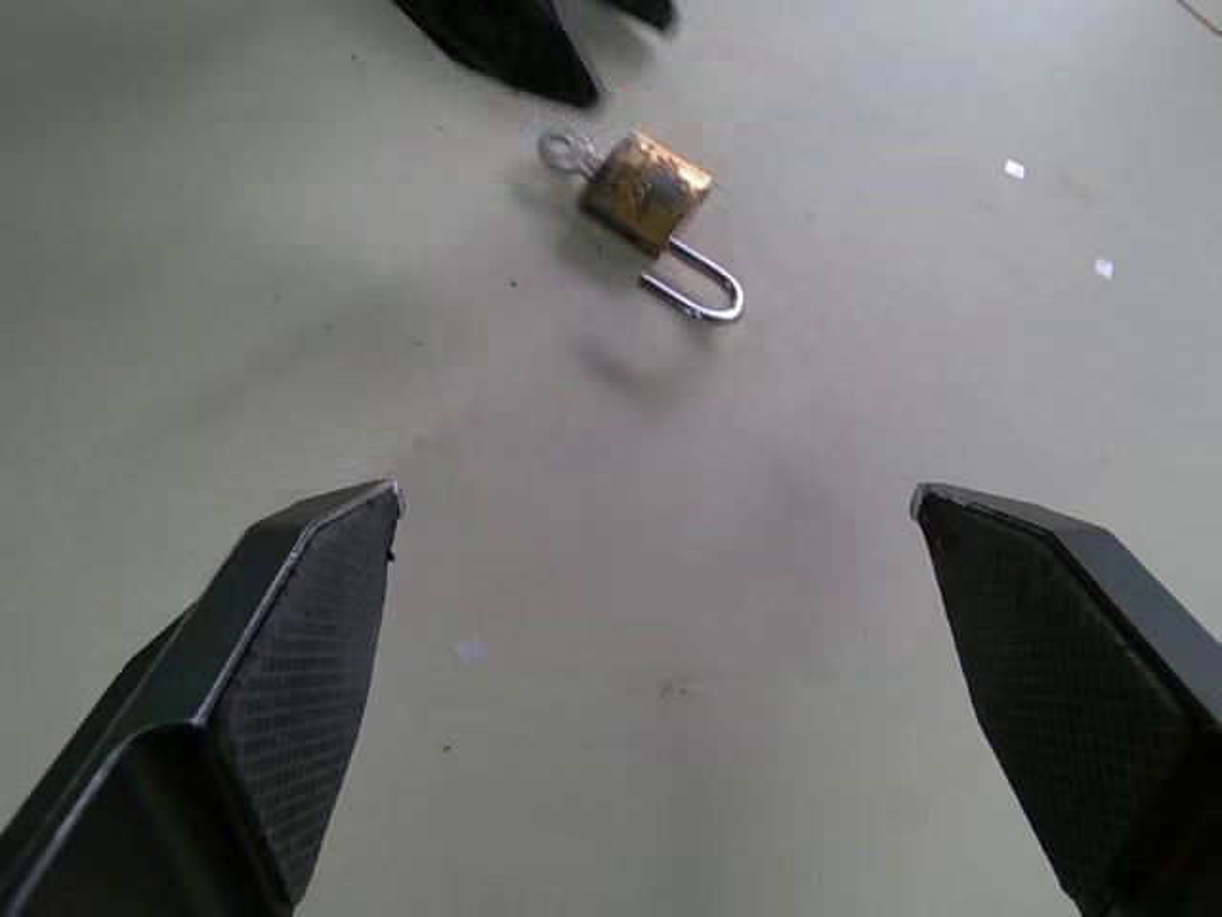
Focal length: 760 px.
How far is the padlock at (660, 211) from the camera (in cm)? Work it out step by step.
Physical span ~ 2.5 cm
Opposite edges: (627, 238), (707, 175)
Apparent span = sqrt((707 - 627)**2 + (238 - 175)**2) = 102 px
Depth = focal length * physical span / apparent span = 760 * 2.5 / 102 = 18.6 cm
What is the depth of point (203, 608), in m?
0.068
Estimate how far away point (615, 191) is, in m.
0.175
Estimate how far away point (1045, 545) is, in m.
0.074
